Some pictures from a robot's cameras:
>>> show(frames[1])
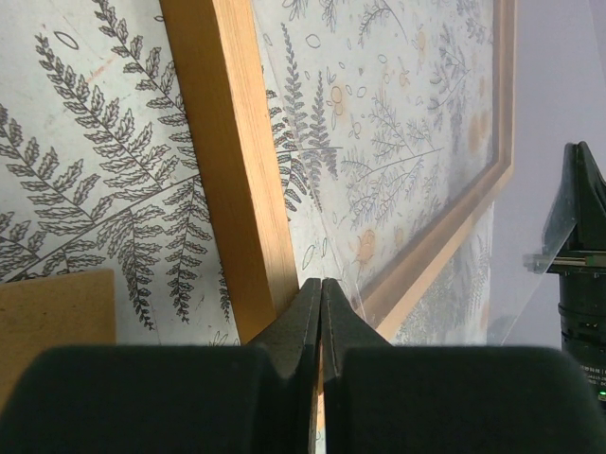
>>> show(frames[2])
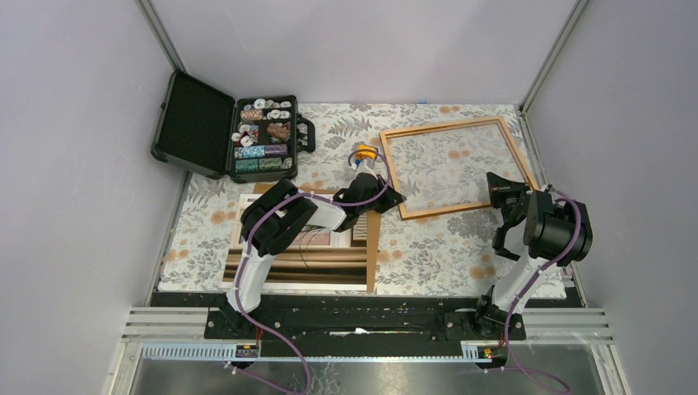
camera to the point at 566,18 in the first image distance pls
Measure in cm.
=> approx. 47.1 cm
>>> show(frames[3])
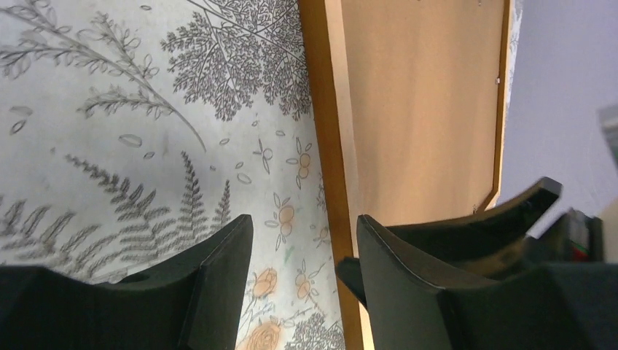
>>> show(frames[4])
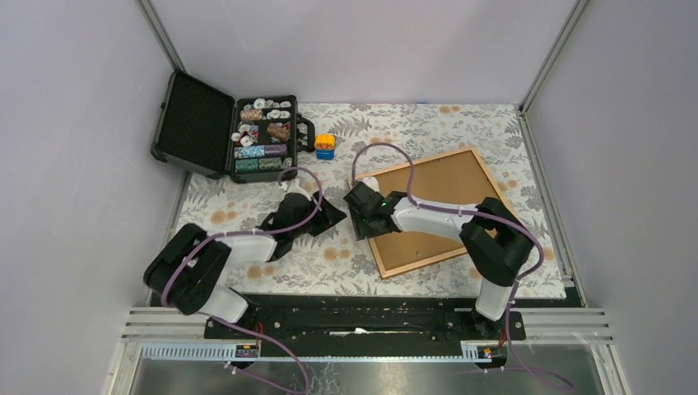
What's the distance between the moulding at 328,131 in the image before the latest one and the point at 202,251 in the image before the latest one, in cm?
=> approx. 12.9 cm
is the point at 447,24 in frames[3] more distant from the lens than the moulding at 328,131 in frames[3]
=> yes
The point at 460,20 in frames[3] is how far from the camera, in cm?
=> approx. 35.9 cm
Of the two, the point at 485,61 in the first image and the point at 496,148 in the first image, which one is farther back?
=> the point at 496,148 in the first image
